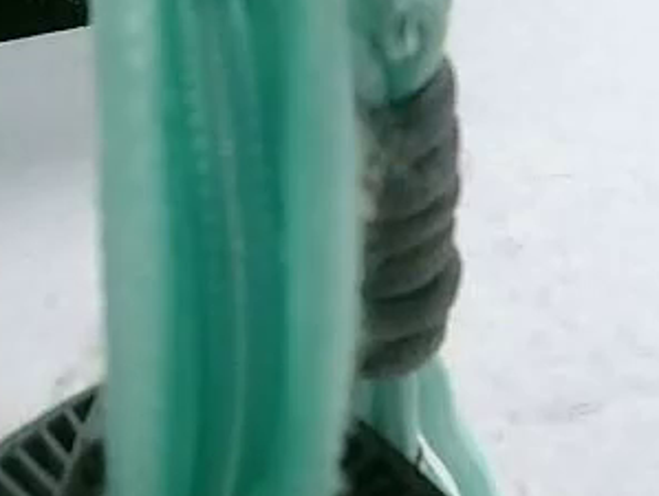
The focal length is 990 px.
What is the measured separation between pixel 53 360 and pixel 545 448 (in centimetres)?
14.8

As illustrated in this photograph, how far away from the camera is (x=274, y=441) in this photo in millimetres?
101

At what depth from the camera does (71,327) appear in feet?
1.04

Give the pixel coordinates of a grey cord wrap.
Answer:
(408, 210)

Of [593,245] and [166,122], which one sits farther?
[593,245]

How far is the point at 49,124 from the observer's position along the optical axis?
1.281 ft

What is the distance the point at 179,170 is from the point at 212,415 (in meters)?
0.03

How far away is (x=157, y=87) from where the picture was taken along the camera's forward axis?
9.7 centimetres

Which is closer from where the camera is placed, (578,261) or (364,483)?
(364,483)

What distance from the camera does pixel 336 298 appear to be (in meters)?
0.10

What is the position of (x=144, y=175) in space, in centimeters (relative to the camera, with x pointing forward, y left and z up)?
(9.6, 1.8, 0.7)

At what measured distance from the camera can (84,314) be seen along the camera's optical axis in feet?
1.06

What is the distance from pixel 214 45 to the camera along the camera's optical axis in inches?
3.87

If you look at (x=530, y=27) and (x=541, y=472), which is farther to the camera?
(x=530, y=27)

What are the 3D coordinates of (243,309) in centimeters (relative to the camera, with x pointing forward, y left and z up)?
(9.8, 0.8, -0.6)

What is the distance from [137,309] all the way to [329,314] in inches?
0.75

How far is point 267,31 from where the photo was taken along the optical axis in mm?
99

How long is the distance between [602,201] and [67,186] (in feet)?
0.64
